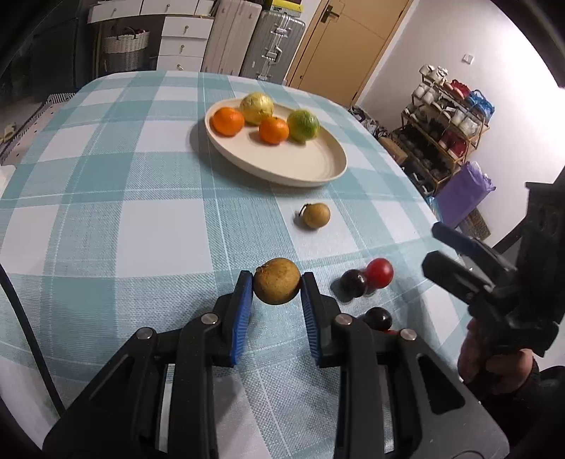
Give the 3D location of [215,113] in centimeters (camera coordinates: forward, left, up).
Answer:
(24.0, 7.7, 13.5)

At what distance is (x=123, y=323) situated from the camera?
0.348 feet

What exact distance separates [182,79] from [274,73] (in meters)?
1.34

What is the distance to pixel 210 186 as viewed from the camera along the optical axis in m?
0.20

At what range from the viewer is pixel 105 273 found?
0.390 feet

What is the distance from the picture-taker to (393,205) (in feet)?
1.02

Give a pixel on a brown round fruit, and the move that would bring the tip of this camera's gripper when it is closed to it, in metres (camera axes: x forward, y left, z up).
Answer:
(277, 285), offset (-0.017, -0.001, 0.000)

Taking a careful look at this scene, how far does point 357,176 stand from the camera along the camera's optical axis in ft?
1.05

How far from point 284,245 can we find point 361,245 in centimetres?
9.3

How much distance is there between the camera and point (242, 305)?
0.301 ft

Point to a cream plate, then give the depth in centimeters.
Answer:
(300, 162), 27.7 centimeters

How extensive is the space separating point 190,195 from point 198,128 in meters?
0.12

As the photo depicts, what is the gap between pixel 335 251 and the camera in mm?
209

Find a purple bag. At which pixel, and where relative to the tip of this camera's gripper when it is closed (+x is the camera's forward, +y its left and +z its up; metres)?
(463, 191), offset (0.927, -1.260, 0.238)

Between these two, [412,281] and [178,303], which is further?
[412,281]

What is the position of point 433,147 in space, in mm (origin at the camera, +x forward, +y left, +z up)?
(1368, -1280, 609)

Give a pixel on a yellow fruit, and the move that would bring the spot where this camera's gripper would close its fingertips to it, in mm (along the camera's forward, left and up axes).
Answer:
(257, 108), offset (137, 27, 189)

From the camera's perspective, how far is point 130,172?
0.18m

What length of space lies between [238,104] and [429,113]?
1.83m

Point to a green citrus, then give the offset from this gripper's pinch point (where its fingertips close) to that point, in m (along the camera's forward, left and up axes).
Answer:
[303, 125], offset (0.152, -0.037, 0.168)

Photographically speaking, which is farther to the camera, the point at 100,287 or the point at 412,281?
the point at 412,281

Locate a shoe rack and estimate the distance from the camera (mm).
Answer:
(445,141), 1167 mm

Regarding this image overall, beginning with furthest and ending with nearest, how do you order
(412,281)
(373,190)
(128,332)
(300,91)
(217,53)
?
(217,53) > (300,91) > (373,190) > (412,281) > (128,332)
